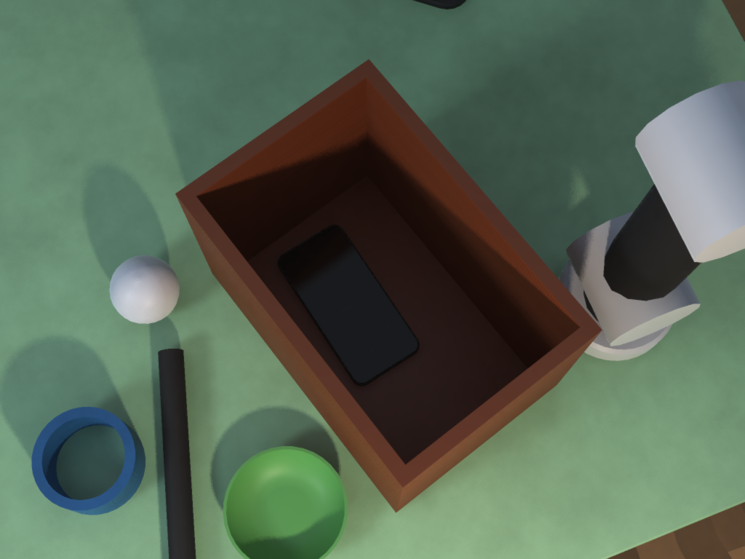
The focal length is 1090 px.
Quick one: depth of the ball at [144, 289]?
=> 1027 mm
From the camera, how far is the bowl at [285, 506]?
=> 1029 mm
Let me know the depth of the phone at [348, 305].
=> 1079 mm
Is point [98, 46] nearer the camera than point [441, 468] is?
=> no
